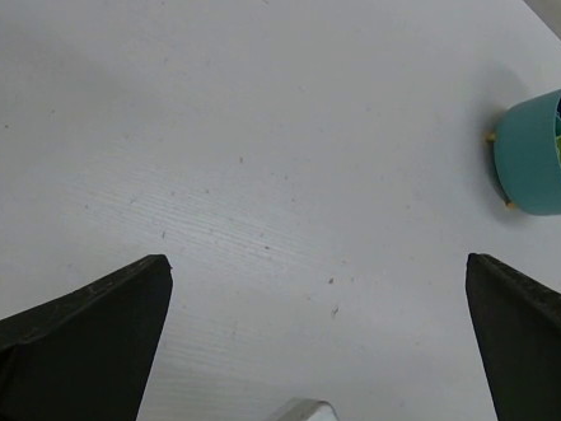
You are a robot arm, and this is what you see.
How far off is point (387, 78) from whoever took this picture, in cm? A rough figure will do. 51cm
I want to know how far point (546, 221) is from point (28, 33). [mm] 624mm
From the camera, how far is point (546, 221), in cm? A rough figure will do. 65cm
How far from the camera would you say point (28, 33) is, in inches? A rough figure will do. 13in
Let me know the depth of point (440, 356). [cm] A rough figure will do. 50cm
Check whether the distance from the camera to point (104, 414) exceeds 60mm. Yep
